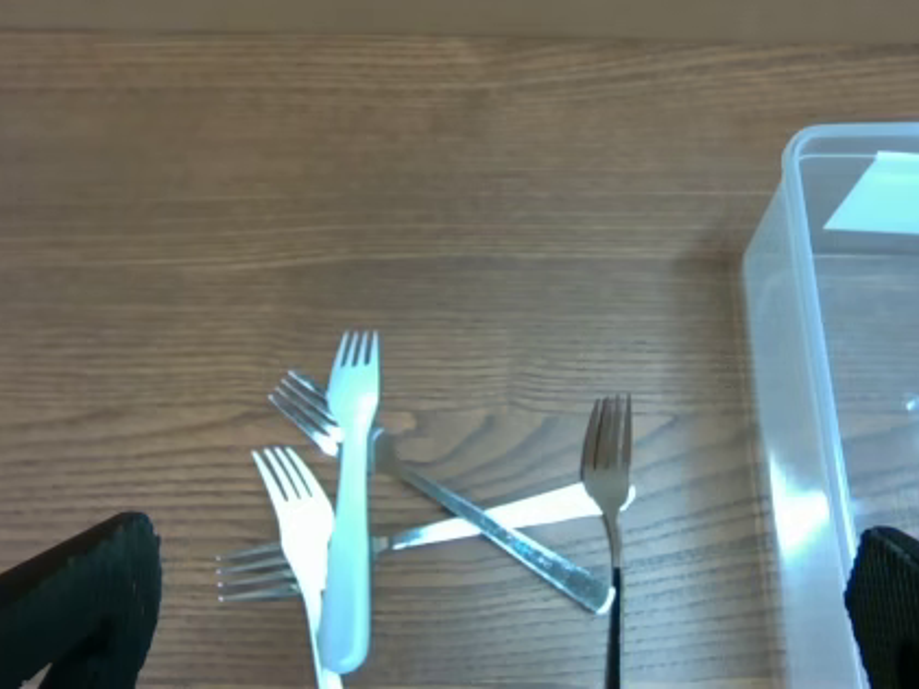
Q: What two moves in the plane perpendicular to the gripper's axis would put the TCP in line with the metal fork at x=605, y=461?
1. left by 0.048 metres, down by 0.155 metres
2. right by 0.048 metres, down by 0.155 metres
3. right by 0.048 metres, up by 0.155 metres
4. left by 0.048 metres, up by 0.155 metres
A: 2. right by 0.048 metres, down by 0.155 metres
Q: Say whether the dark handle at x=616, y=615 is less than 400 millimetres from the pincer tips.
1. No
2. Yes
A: 2. Yes
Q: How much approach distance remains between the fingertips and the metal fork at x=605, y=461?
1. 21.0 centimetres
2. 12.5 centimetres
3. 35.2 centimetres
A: 1. 21.0 centimetres
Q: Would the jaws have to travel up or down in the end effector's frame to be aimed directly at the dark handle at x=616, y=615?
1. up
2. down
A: 2. down
